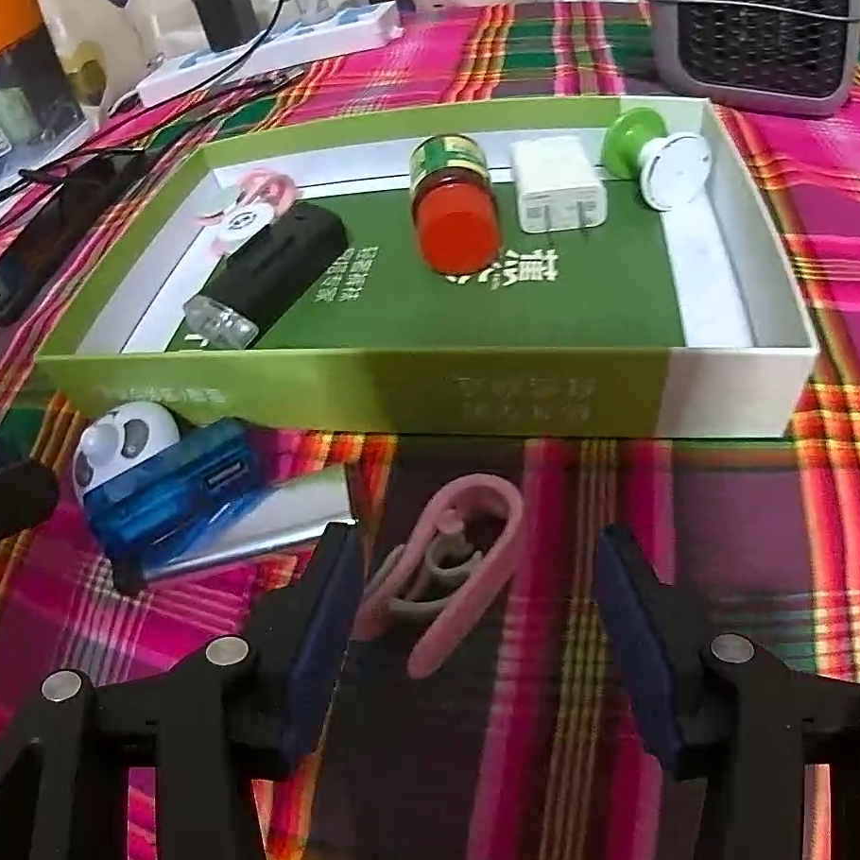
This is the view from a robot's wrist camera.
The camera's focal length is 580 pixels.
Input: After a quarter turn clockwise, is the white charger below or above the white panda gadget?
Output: below
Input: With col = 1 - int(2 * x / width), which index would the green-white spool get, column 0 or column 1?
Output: column 0
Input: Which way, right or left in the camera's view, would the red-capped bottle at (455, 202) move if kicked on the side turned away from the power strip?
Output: left
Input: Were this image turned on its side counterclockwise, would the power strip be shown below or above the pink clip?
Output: below
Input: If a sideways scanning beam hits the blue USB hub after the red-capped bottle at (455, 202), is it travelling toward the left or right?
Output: left
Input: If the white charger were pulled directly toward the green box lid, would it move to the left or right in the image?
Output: left
